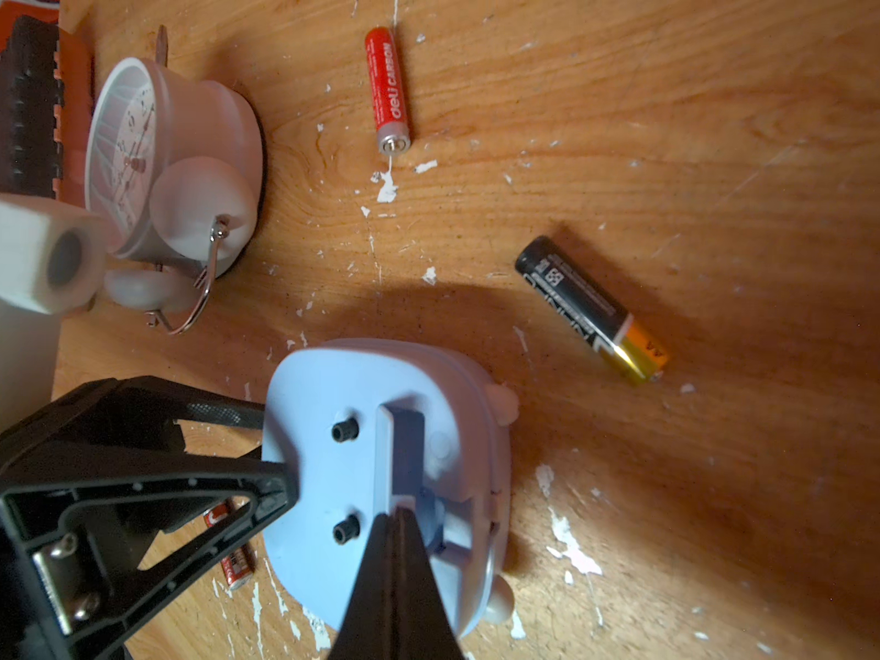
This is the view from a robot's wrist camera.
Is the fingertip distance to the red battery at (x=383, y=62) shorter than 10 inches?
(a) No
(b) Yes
b
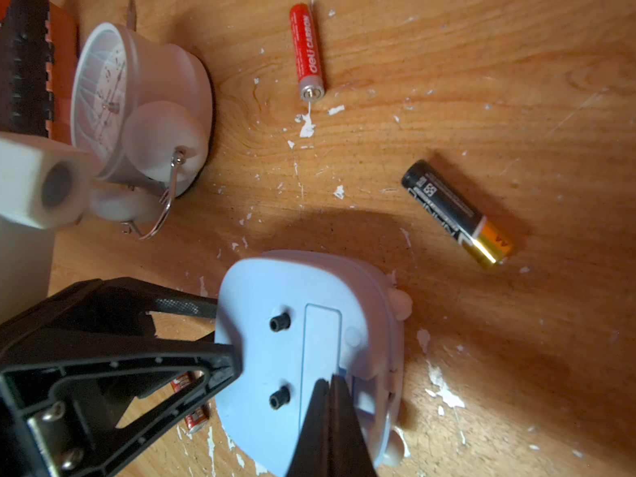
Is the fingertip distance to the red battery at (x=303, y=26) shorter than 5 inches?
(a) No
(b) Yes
a
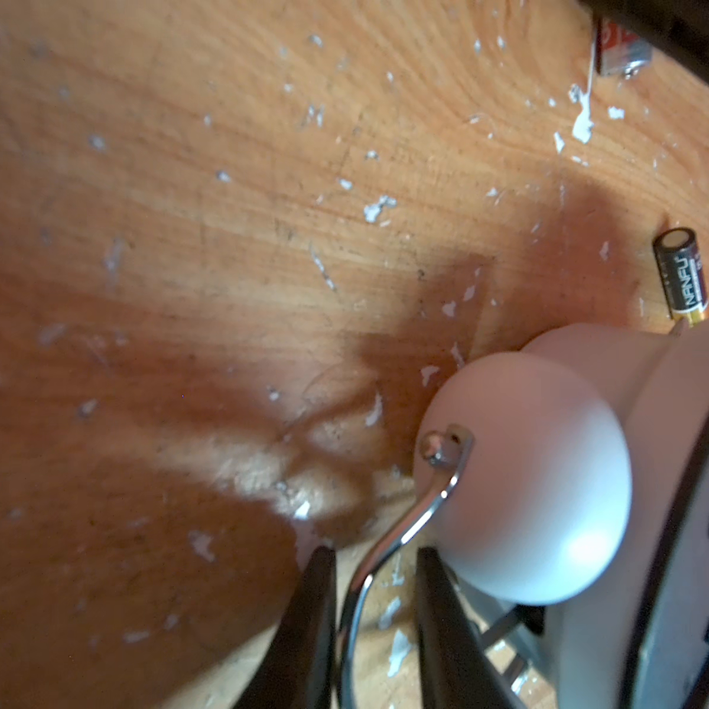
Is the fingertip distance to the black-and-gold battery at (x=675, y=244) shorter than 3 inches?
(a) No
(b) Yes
a
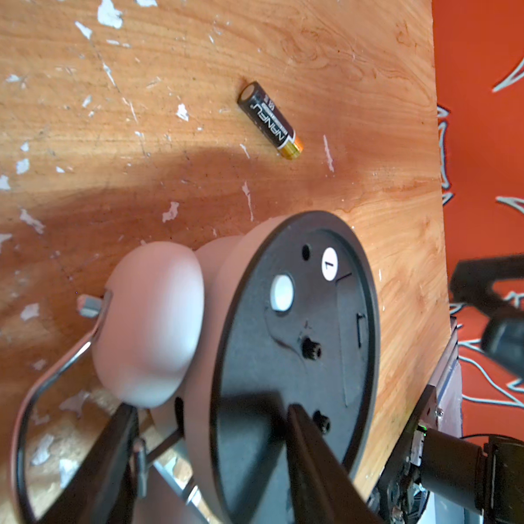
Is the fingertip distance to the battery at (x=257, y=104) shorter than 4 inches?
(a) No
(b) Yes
a
